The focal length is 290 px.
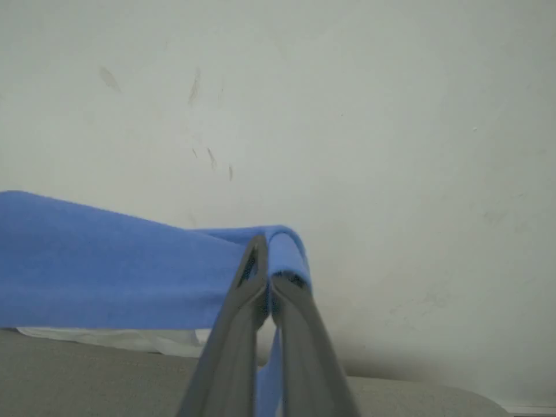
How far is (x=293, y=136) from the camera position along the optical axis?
223mm

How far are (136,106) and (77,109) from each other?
4.6 centimetres

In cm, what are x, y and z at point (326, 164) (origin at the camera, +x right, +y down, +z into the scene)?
(4.0, -3.6, 23.8)

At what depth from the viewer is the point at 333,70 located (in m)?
0.193

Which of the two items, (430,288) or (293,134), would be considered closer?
(293,134)

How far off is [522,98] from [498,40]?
0.052 meters

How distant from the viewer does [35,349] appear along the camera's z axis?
339mm

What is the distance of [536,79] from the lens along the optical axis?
0.647ft

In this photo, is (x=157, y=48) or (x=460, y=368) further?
(x=460, y=368)

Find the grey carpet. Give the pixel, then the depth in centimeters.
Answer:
[46, 370], 30.9 centimeters

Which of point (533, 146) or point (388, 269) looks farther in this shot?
point (388, 269)

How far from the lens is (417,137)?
22.4 cm

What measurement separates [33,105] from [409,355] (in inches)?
22.01

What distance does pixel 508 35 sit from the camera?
0.592ft

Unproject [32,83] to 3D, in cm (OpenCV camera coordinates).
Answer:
(-17.6, -9.0, 19.4)

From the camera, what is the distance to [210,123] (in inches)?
8.45

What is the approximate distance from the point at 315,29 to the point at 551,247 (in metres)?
0.335

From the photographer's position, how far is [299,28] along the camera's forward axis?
178 millimetres
